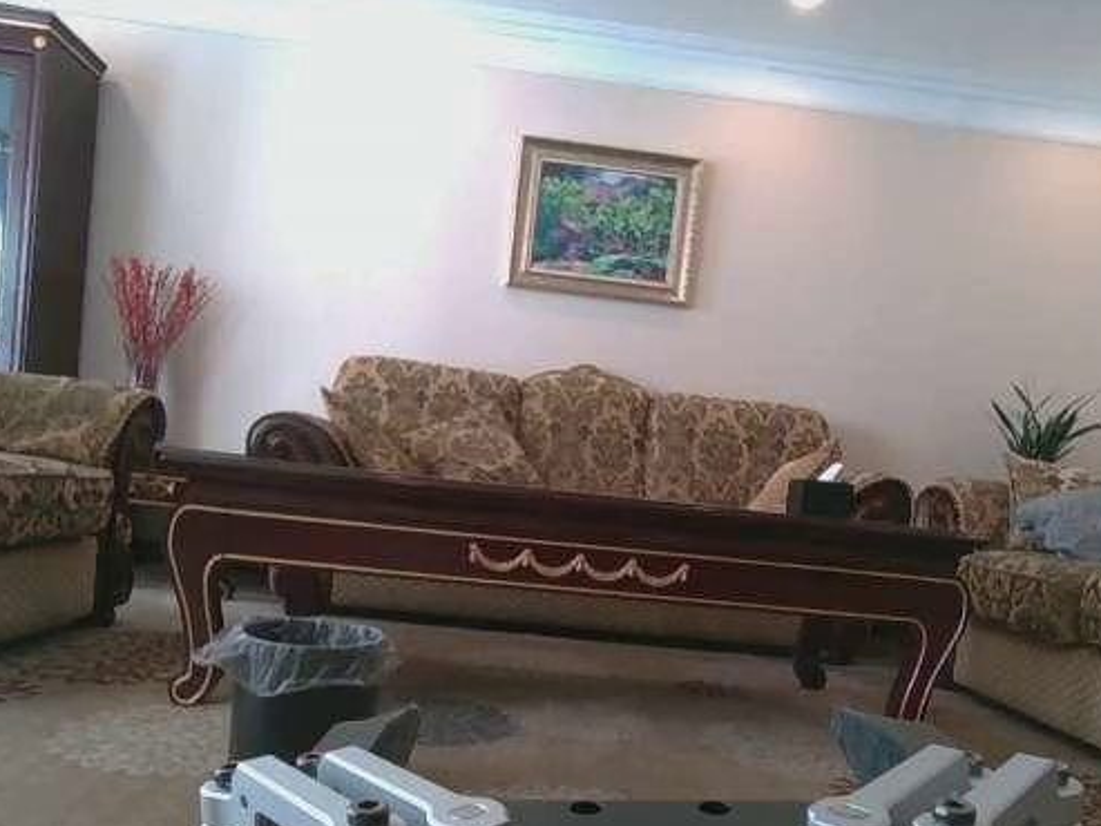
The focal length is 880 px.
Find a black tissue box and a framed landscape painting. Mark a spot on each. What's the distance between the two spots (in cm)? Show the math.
Black tissue box: pixel (807, 496), depth ≈ 196.3 cm
Framed landscape painting: pixel (608, 215), depth ≈ 379.8 cm
Difference in the image plane ≈ 134.3 cm
Depth difference = 379.8 - 196.3 = 183.5 cm
Total distance = √(difference in the image plane² + depth difference²) = √(134.3² + 183.5²) = 227.4 cm
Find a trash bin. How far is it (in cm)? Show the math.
Position in the image: (307, 675)
Edges: (232, 704), (389, 646)
Size in pixels = √((389 - 232)² + (704 - 646)²) = 167 px
Real size ≈ 23.6 cm
Distance = focal length × real size / size in pixels = 880 × 23.6 / 167 = 124.4 cm
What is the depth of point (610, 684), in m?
2.34
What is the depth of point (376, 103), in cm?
371.8
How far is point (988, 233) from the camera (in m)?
3.91
